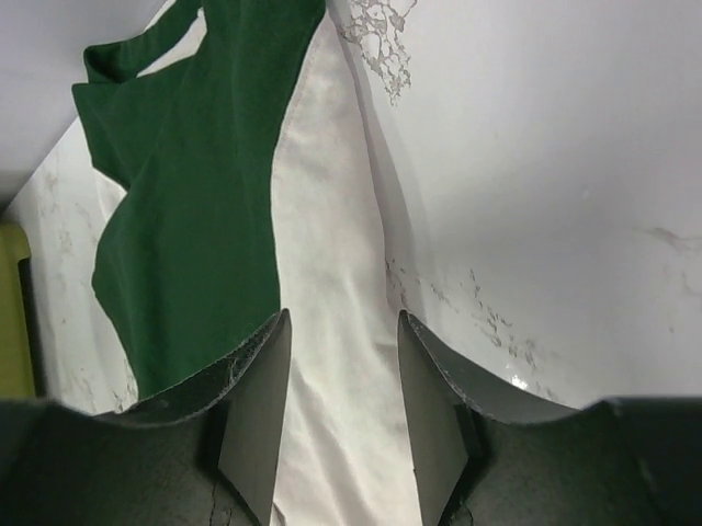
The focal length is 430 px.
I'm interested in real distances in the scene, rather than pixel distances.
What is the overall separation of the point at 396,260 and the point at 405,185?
3.1 cm

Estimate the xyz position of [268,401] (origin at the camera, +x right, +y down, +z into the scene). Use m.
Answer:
(-0.020, 0.034, 0.104)

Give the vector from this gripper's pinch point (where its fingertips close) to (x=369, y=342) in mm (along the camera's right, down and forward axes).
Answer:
(10, 11, 27)

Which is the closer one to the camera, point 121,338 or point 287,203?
point 287,203

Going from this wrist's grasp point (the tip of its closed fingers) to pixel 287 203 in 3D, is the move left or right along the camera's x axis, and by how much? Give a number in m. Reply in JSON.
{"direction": "left", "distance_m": 0.023}

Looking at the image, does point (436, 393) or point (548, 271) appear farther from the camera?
point (548, 271)

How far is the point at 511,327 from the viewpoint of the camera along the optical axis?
0.491ft

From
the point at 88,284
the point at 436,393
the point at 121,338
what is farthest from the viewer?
the point at 88,284

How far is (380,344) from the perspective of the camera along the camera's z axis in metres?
0.17

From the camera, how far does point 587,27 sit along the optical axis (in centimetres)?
12.8

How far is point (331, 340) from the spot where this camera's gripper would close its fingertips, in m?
0.04

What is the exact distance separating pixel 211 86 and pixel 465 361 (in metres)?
0.20

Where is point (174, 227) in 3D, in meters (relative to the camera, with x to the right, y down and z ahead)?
(-0.109, -0.023, 0.269)

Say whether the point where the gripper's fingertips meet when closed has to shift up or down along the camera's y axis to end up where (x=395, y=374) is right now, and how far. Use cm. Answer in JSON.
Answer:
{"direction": "down", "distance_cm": 2.3}

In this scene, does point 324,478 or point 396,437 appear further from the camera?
point 324,478

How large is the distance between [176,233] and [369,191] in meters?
0.15

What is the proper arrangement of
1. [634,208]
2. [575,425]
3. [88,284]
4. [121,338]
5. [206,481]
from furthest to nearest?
[88,284] > [121,338] > [634,208] > [206,481] > [575,425]

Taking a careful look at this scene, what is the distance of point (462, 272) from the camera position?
16.0 centimetres

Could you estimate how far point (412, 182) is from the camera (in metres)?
0.17

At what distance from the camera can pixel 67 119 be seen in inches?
15.49

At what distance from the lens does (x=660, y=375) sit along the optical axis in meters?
0.12

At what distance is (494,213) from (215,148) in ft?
0.52

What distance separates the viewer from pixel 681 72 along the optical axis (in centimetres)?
11.5

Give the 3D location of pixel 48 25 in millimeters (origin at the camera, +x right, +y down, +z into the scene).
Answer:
(-197, -157, 279)

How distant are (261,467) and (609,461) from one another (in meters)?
0.08

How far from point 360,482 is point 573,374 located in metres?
0.10

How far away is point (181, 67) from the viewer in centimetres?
26.0
